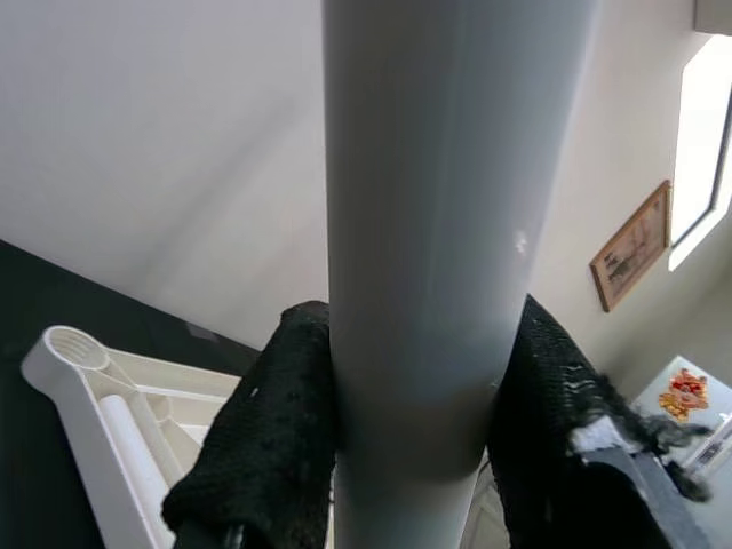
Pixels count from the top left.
Tell me how far into the scene pixel (37, 416) sits, measured from the camera.
A. 14 inches
B. 3 inches
C. 30 inches
D. 6 inches
Answer: A
Pixel (60, 373) is how far from the camera?
A. 14 inches
B. 27 inches
C. 52 inches
D. 7 inches
Answer: A
I want to know how far pixel (88, 364) is from pixel (109, 452).
A. 6 inches
B. 4 inches
C. 10 inches
Answer: B
Can you measure pixel (103, 416) to pixel (358, 518)?
A. 25 inches
B. 4 inches
C. 14 inches
D. 8 inches
Answer: C
Which is closest to the camera between pixel (88, 364) and pixel (95, 289)?
A. pixel (95, 289)
B. pixel (88, 364)
Answer: B
What is the depth value of pixel (103, 416)?
A. 1 inch
B. 14 inches
C. 7 inches
D. 3 inches
Answer: B
Please tell me the depth of pixel (358, 518) as seen from the camera.
A. 2 inches
B. 3 inches
Answer: B
